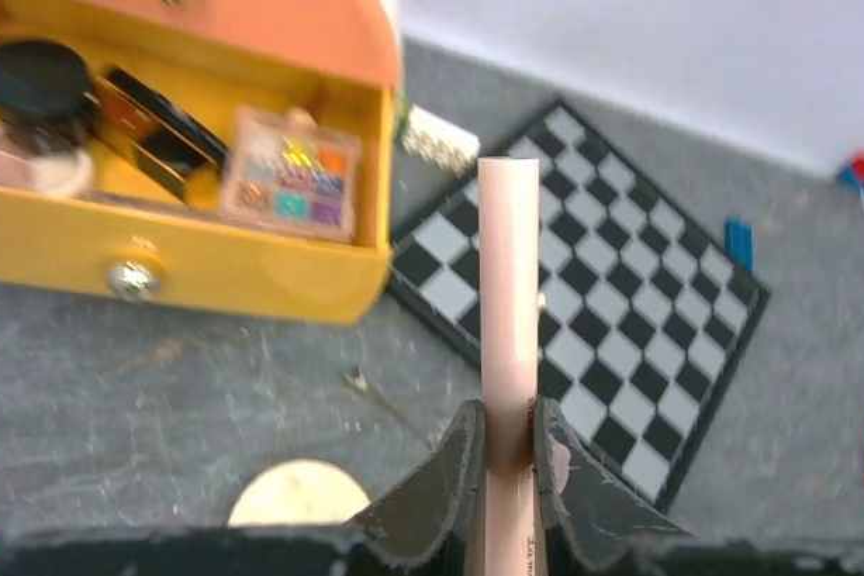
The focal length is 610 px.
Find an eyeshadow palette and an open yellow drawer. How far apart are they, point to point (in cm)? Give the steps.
Eyeshadow palette: pixel (293, 175), depth ≈ 34.5 cm
Open yellow drawer: pixel (154, 259), depth ≈ 27.9 cm
Offset in the image plane ≈ 7.0 cm
Depth offset = 34.5 - 27.9 = 6.6 cm
Distance = √(offset in the image plane² + depth offset²) = √(7.0² + 6.6²) = 9.6 cm
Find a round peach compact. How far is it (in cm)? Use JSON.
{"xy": [296, 493], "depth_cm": 38.4}
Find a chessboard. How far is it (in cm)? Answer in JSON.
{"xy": [618, 324], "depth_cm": 54.3}
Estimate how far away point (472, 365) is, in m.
0.48
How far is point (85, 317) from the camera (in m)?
0.39
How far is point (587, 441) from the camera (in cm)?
48.1
